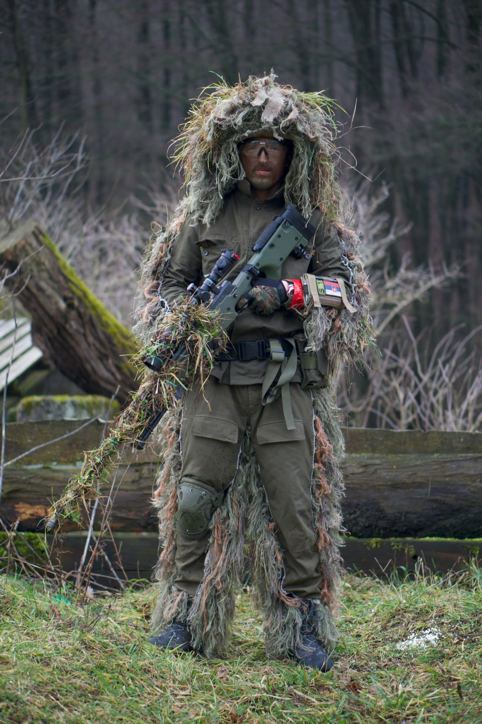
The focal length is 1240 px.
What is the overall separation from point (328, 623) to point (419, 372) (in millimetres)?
6521

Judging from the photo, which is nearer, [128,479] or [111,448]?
[111,448]

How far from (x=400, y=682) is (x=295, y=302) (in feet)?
6.20

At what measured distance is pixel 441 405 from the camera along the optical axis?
12.7 metres

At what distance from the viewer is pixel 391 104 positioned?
80.1ft

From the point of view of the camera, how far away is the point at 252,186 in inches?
260

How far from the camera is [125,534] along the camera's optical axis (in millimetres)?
8367

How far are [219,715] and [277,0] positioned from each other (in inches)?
913

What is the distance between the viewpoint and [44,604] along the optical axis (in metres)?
6.59

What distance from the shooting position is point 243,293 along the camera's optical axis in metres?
6.12

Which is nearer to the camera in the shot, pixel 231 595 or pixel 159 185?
pixel 231 595

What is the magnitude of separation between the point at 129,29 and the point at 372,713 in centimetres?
2416

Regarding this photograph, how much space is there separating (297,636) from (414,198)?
67.1 feet

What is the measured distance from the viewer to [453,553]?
26.9ft

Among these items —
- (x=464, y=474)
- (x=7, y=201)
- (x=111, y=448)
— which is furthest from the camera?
(x=7, y=201)

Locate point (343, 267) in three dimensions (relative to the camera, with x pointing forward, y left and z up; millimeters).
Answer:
(6586, -542, 501)

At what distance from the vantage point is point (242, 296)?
6.12 meters

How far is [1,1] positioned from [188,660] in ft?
61.6

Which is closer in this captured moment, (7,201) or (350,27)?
(7,201)

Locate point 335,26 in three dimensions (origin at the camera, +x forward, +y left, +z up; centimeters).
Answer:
(2594, -197, 700)

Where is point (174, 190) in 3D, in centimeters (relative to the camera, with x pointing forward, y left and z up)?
(2011, 108, 278)

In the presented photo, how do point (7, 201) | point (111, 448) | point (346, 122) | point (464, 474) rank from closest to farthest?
1. point (111, 448)
2. point (464, 474)
3. point (7, 201)
4. point (346, 122)

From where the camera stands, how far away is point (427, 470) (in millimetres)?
8336
